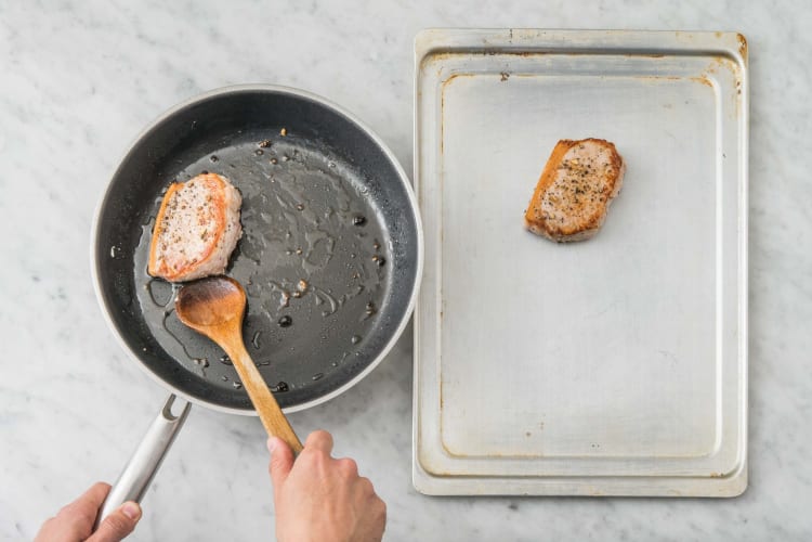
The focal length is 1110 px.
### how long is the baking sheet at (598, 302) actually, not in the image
~16.7 in.

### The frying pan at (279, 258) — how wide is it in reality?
~11.7 in.

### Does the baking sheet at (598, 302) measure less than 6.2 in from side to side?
Nope.

